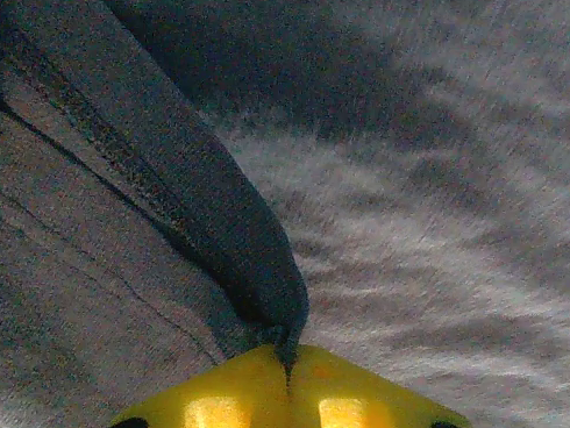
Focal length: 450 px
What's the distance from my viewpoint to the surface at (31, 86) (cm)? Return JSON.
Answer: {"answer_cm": 10.2}
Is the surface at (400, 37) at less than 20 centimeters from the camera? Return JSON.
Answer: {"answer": true}
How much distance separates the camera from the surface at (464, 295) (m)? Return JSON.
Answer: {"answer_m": 0.132}
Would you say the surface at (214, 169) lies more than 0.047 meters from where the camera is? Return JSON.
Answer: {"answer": true}
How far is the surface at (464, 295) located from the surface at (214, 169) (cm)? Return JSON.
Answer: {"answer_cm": 8.1}
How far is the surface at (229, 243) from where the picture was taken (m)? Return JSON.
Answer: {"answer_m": 0.114}
